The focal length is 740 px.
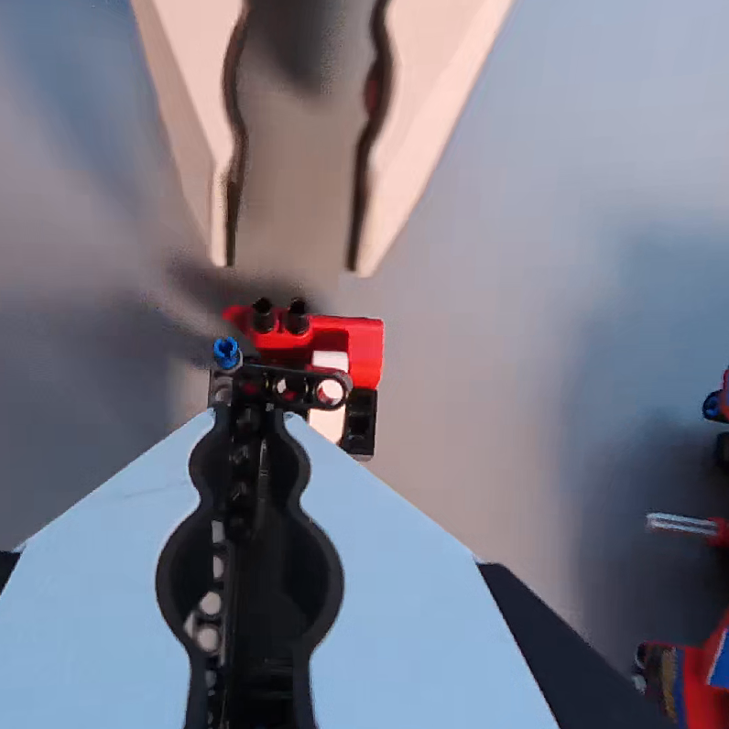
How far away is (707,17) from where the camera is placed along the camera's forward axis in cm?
24.8

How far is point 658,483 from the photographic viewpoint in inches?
8.13

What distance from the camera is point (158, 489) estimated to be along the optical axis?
0.338 ft

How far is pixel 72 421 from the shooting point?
0.591ft

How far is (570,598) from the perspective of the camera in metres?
0.193

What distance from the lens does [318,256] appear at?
0.205 metres

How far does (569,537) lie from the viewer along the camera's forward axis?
0.648 ft

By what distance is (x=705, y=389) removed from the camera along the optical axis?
216 millimetres

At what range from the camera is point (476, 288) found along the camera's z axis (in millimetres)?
212
